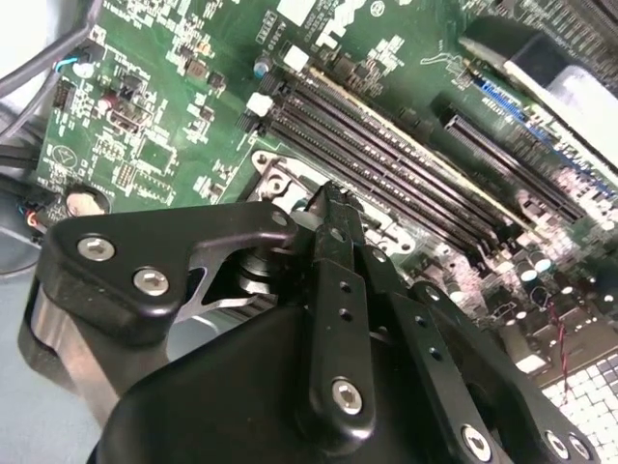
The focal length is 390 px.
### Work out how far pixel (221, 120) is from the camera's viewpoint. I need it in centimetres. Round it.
18

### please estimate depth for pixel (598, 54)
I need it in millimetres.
155

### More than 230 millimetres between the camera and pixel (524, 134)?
No.

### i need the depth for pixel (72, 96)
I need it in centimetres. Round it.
18

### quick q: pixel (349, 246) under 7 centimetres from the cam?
No.

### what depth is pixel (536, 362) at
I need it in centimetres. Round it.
23

